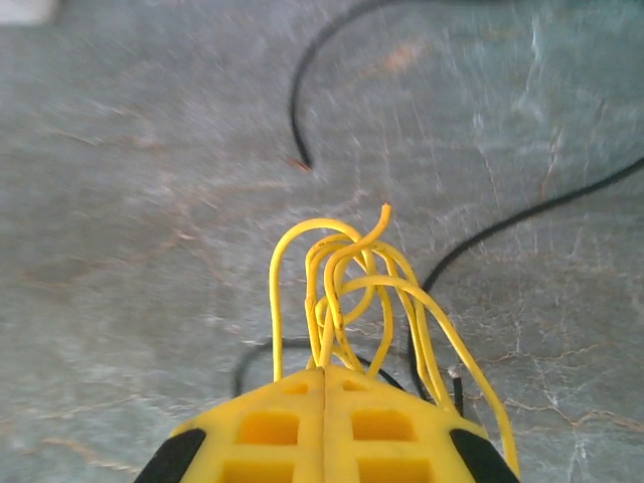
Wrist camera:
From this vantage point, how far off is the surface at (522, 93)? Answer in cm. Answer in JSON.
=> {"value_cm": 17.5}
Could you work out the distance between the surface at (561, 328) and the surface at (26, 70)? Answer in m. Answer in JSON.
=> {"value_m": 0.379}
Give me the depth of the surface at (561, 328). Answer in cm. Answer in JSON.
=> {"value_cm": 15.5}
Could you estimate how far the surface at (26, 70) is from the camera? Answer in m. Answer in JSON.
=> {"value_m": 0.289}
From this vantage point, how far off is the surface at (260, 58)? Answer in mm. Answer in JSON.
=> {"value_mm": 224}
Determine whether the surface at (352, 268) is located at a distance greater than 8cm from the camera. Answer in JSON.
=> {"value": true}
